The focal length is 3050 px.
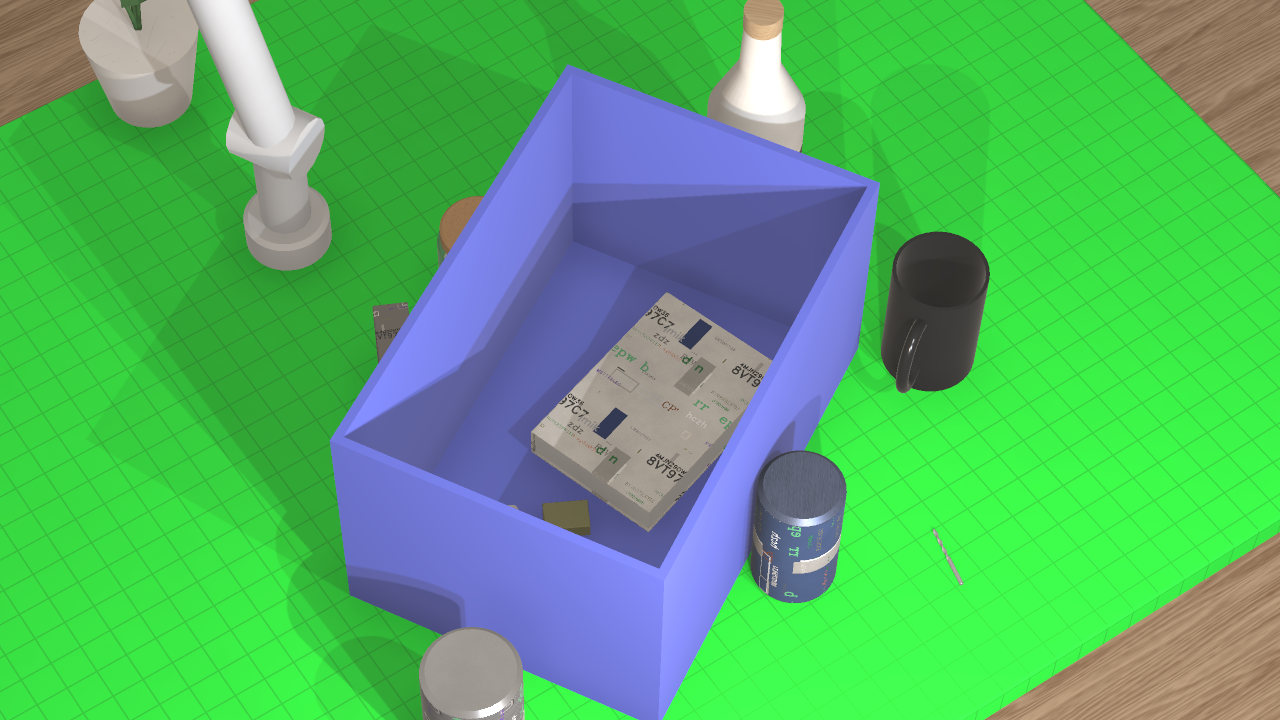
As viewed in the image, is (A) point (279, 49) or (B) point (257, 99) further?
(A) point (279, 49)

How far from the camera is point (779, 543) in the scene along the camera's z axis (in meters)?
2.261

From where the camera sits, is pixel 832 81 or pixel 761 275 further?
pixel 832 81

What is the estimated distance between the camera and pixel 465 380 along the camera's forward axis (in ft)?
7.803

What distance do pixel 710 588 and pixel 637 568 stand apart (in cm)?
17.5

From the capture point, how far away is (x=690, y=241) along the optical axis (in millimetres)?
2440

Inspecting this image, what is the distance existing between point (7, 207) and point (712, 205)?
0.598m

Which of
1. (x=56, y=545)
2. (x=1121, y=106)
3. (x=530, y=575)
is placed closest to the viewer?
(x=530, y=575)

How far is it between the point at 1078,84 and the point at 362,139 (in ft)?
2.016

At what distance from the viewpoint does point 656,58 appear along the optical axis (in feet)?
8.629

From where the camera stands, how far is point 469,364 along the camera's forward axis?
7.783 feet

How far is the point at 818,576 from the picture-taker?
2.302 m

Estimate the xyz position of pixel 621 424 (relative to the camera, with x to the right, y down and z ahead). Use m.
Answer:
(-0.014, 0.050, 2.381)

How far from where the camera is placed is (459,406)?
239.0 cm

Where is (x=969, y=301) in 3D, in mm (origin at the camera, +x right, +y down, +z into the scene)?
(254, -45, 2354)

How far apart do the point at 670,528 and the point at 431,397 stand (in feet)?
0.705

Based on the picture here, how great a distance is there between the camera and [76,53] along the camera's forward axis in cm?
370.6

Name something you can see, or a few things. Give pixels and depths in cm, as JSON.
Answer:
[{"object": "book", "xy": [652, 411], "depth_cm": 238.9}, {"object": "mug", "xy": [930, 332], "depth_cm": 237.4}]
